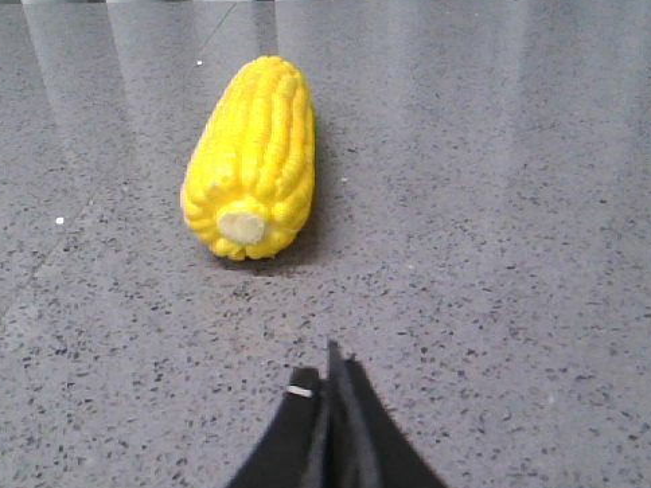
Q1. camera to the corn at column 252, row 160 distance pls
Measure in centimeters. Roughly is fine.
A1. The distance between the lens and the corn at column 252, row 160 is 24 cm.

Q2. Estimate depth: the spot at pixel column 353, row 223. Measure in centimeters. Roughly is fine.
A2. The spot at pixel column 353, row 223 has a depth from the camera of 29 cm.

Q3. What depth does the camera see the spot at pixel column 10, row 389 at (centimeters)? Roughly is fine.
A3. From the lens, the spot at pixel column 10, row 389 is about 21 cm away.

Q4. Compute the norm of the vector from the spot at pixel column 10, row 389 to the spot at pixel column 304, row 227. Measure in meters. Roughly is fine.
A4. The spot at pixel column 10, row 389 and the spot at pixel column 304, row 227 sit about 0.13 m from each other.

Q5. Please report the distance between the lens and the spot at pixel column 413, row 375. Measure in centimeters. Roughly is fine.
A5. The spot at pixel column 413, row 375 appears at a camera distance of 21 cm.

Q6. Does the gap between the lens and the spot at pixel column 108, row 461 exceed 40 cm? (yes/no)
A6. no

